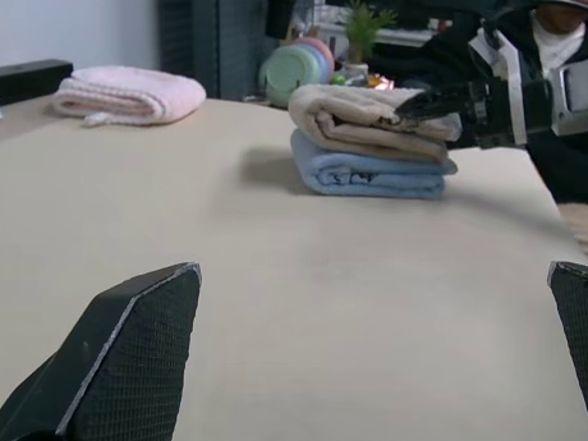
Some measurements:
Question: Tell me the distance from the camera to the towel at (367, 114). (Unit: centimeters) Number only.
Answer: 47.2

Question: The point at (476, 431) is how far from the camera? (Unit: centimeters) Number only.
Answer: 22.6

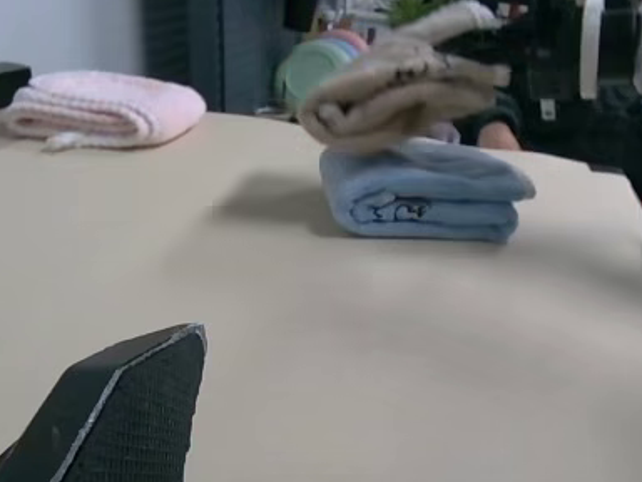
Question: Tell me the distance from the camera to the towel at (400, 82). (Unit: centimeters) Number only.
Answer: 46.0

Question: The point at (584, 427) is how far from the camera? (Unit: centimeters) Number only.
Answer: 28.5

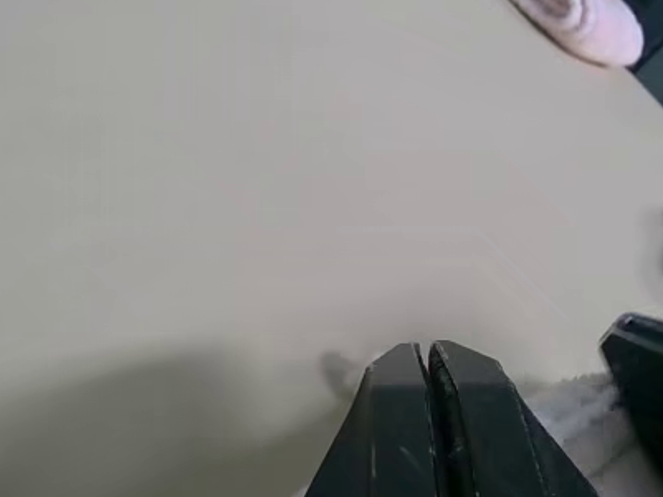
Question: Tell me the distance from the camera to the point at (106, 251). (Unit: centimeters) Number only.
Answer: 12.0

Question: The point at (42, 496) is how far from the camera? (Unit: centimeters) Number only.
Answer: 8.3

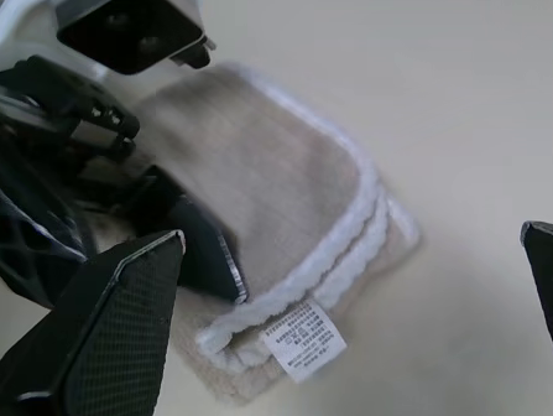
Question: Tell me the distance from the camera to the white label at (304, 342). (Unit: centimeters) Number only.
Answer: 21.2

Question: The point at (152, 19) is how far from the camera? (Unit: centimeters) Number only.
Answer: 17.5

